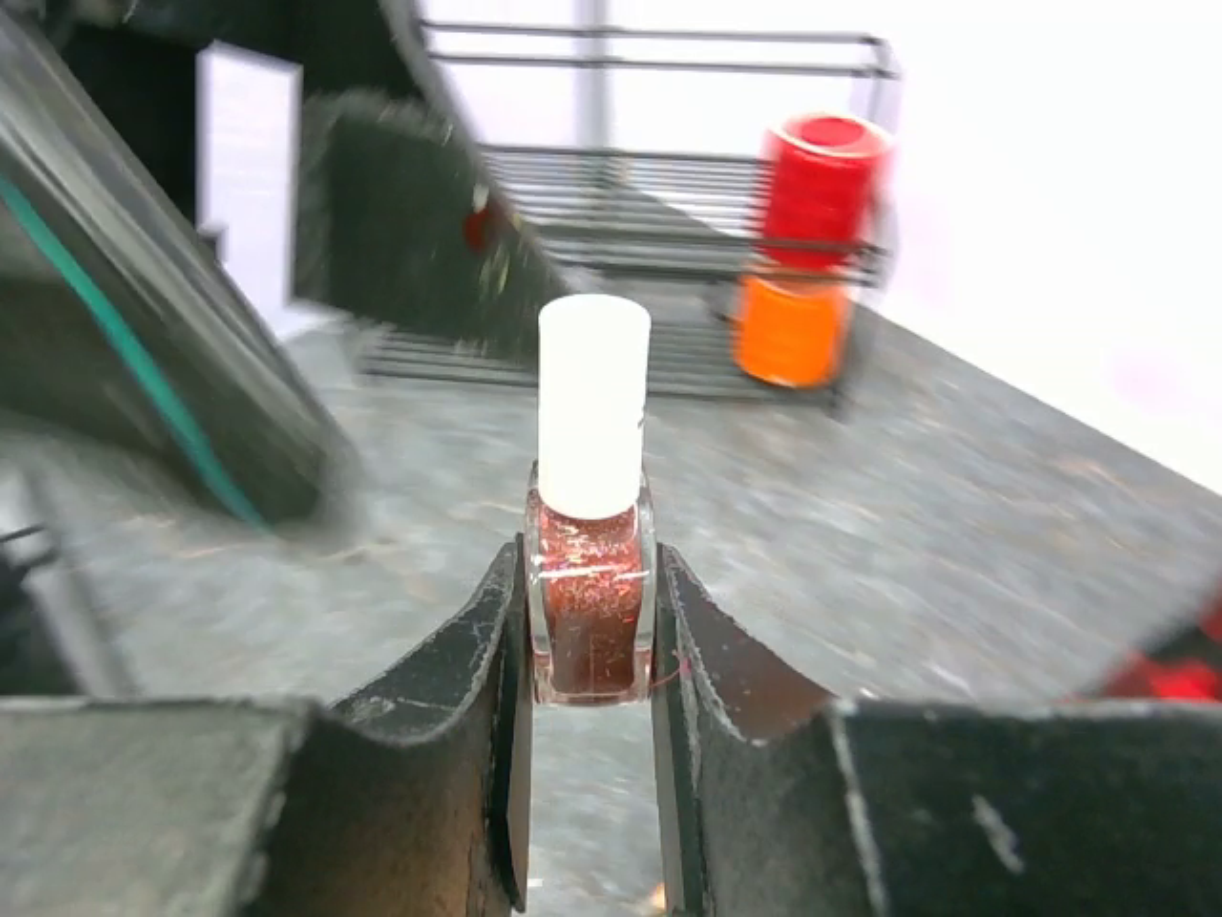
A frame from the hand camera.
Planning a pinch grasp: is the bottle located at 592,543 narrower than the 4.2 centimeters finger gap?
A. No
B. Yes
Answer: B
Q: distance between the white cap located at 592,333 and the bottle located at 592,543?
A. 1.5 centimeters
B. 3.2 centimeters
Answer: B
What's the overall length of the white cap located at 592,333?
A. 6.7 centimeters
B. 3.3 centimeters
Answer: B
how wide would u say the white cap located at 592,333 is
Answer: 1.5 centimeters
